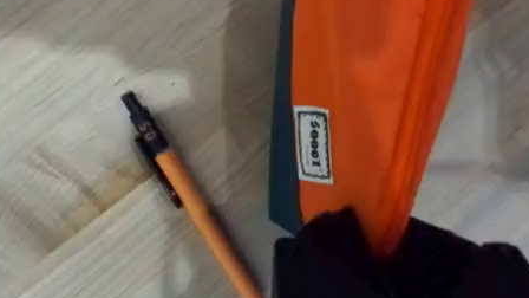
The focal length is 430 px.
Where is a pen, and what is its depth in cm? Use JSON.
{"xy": [158, 149], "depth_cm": 21.9}
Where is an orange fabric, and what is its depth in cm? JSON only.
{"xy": [379, 20], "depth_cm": 16.5}
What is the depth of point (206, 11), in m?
0.218
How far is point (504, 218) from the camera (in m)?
0.299
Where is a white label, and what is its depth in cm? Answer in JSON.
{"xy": [311, 116], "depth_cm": 19.3}
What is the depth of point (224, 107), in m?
0.232
